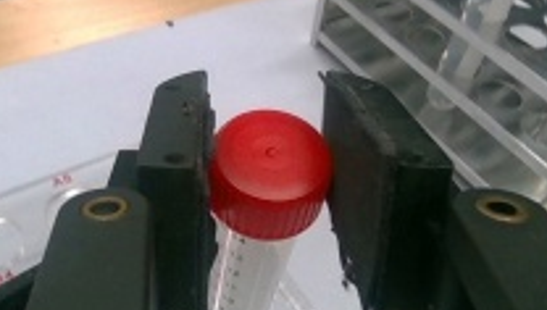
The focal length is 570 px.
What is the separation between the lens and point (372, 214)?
0.082 metres

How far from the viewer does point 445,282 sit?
3.03 inches

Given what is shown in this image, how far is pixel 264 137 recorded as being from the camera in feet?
0.306

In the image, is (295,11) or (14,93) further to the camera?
(295,11)

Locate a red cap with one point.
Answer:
(269, 169)

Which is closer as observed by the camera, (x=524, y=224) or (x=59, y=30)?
(x=524, y=224)

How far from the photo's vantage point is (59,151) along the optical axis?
264mm

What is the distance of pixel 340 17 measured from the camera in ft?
1.033

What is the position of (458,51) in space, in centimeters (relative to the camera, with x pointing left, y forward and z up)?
(-7.9, 25.5, 4.6)

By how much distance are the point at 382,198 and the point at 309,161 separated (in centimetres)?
1.7

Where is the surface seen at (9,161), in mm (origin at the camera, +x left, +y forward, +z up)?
(123, 255, -3)

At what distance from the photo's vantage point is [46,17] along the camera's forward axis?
1.197 feet

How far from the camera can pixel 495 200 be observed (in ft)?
0.249

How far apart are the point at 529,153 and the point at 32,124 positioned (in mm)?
222

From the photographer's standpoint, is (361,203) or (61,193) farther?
(61,193)

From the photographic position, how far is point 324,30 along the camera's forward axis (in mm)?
325

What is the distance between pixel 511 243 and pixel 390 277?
0.061ft

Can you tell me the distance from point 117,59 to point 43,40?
0.236 feet
